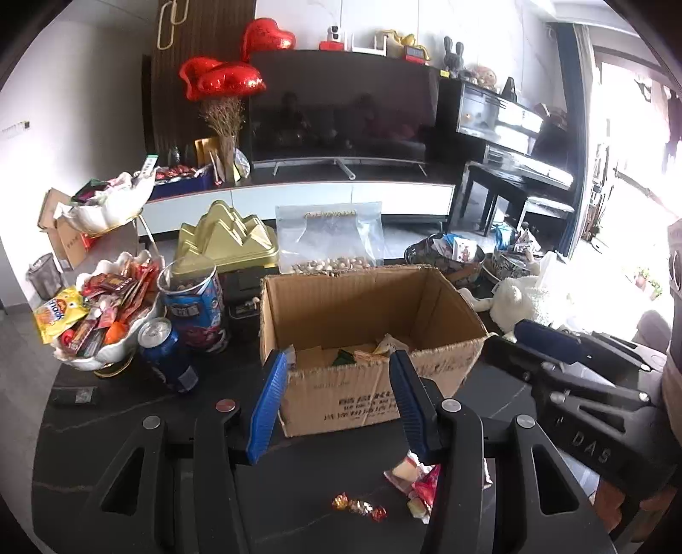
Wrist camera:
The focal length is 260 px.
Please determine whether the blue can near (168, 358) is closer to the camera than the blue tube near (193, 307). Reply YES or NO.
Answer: YES.
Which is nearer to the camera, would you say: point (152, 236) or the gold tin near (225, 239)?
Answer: The gold tin near (225, 239).
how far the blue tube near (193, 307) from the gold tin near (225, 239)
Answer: 14.9 centimeters.
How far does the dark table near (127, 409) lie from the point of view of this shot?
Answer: 28.3 centimeters.
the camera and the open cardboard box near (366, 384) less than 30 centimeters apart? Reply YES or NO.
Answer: YES.
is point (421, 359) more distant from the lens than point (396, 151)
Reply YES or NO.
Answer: NO.
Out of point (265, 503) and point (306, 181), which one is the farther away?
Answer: Point (306, 181).
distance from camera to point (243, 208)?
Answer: 127.8 centimeters.
